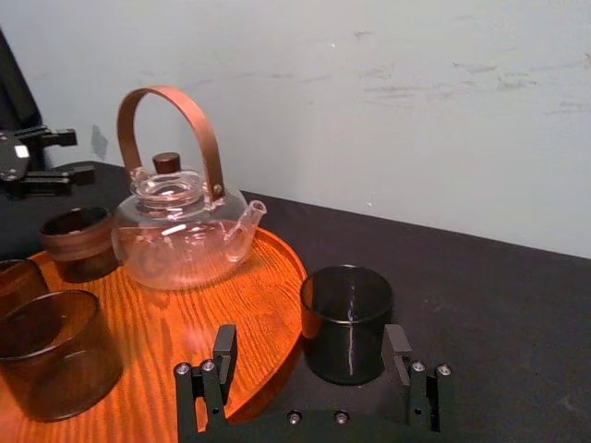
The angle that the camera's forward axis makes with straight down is 64 degrees.
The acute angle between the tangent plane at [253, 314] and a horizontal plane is 1 degree.
